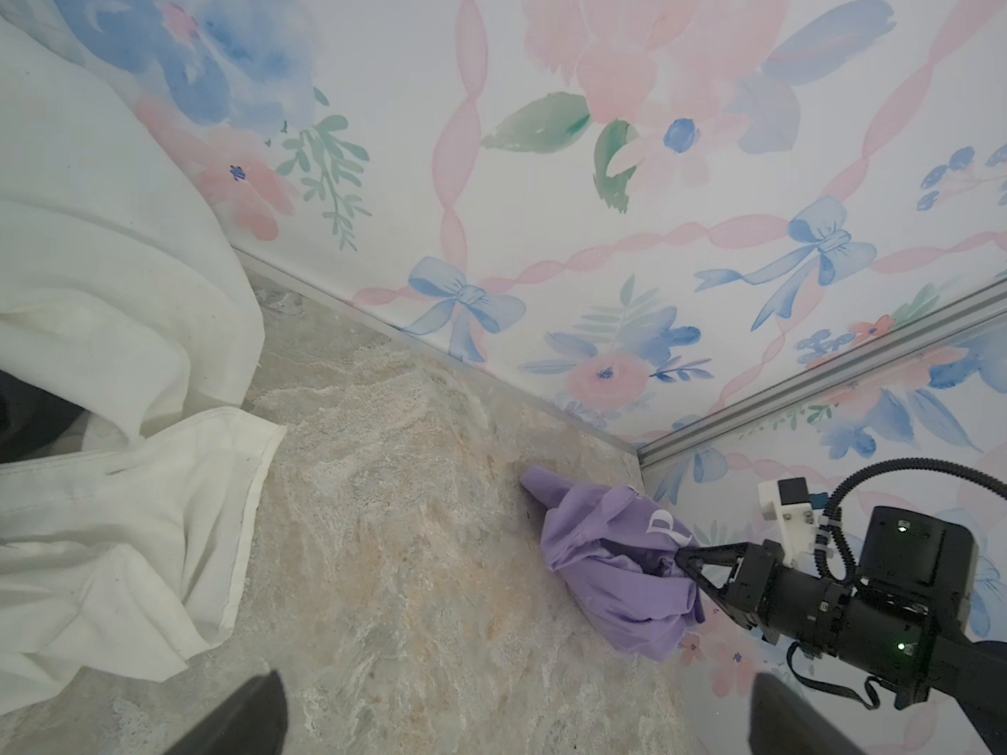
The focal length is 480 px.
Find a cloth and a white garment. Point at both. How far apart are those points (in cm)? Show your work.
Cloth: at (612, 536), depth ≈ 52.3 cm
White garment: at (98, 576), depth ≈ 23.9 cm
Difference across the image ≈ 31.8 cm
Depth difference = 52.3 − 23.9 = 28.4 cm
Straight-line distance = √(difference across the image² + depth difference²) = √(31.8² + 28.4²) = 42.6 cm
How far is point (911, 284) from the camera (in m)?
0.600
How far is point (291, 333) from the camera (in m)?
0.445
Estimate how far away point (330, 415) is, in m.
0.443
